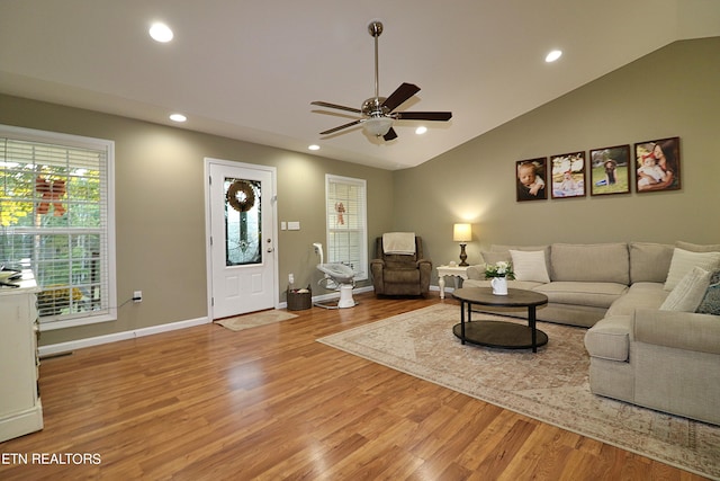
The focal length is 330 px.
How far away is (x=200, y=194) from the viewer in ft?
14.0

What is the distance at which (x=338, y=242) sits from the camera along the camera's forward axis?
5969 mm

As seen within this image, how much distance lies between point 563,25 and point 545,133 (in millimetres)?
1829

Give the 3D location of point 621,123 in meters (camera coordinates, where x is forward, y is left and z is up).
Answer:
(4.32, -3.42, 1.53)

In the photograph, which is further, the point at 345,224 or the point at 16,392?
the point at 345,224

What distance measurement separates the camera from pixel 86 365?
9.62 feet

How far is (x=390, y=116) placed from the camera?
2.76 m

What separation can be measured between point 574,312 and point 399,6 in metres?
3.62

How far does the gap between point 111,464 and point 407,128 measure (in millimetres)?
4833

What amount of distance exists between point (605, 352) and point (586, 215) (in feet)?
10.1

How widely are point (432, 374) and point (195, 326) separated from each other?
10.1 ft

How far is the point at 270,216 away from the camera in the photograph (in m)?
4.96

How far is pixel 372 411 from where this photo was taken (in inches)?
83.7

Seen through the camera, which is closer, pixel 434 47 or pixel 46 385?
pixel 46 385

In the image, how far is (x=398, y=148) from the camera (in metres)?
5.58

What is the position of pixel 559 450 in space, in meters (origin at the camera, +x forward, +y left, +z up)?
(1.72, -1.04, -1.09)

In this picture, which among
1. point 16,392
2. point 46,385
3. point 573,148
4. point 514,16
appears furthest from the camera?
point 573,148

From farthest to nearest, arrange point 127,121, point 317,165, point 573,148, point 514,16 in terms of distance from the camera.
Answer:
point 317,165 → point 573,148 → point 127,121 → point 514,16

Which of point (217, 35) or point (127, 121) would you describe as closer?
point (217, 35)

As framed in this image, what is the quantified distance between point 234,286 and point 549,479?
4.04 metres

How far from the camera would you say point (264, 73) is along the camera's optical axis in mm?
3340

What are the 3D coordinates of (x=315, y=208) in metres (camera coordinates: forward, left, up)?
(5.56, 0.75, 0.53)

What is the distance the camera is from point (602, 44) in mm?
3785
